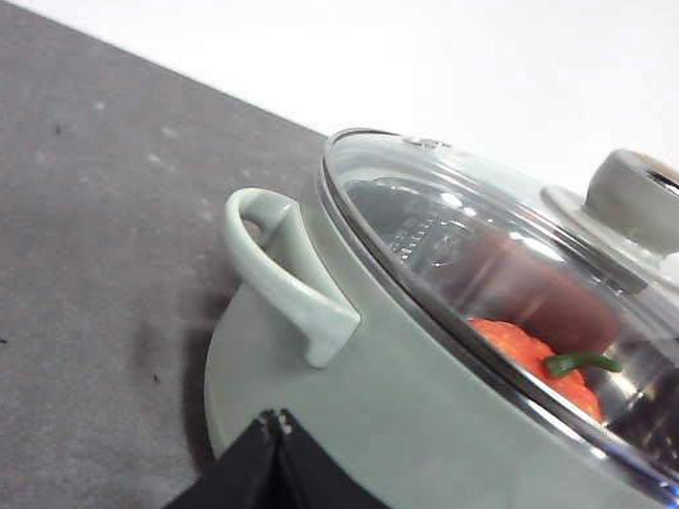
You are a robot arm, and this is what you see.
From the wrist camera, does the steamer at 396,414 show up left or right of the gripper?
Right.
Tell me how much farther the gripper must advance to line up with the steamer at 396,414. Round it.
5 cm.
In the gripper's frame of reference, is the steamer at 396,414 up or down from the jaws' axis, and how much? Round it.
Down by 2 cm.
